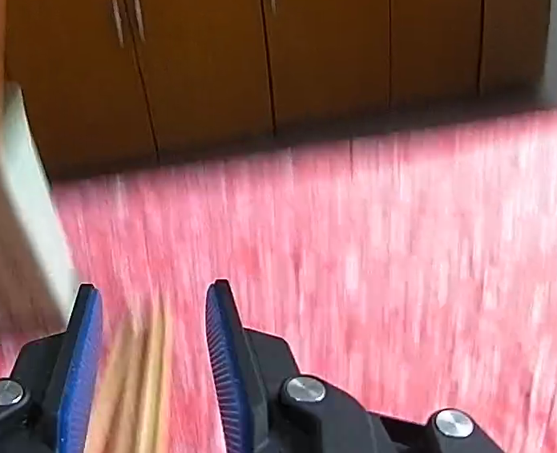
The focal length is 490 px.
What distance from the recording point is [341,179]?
0.429m

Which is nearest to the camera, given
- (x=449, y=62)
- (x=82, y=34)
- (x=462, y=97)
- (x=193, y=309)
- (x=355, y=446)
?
(x=355, y=446)

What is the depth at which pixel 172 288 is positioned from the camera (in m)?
0.338

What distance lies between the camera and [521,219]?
1.245ft

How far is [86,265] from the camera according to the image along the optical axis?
355mm

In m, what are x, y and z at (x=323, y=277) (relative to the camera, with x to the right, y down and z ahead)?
(0.032, 0.035, 0.343)

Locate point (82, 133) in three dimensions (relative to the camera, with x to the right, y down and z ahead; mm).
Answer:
(-590, -281, 1403)

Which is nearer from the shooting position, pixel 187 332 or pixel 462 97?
pixel 187 332

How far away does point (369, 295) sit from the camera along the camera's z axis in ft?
1.079

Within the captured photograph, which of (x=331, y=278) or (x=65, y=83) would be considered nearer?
(x=331, y=278)

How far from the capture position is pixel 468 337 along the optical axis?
29.6cm

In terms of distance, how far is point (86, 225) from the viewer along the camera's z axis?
0.390 metres

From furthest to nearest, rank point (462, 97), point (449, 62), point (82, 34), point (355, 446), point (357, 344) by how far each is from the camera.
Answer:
point (462, 97) → point (449, 62) → point (82, 34) → point (357, 344) → point (355, 446)

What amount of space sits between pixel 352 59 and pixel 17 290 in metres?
1.421

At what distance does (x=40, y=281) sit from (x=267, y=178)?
0.227 metres

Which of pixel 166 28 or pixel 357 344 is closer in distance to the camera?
pixel 357 344

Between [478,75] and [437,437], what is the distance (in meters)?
1.846

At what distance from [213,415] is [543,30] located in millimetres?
1941

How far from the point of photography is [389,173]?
0.434m

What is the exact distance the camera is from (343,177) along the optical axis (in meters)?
0.432

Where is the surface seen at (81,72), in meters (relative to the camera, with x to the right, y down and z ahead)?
(-0.552, -0.439, 1.282)

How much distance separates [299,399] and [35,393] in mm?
46

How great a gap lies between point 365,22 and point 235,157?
608 mm
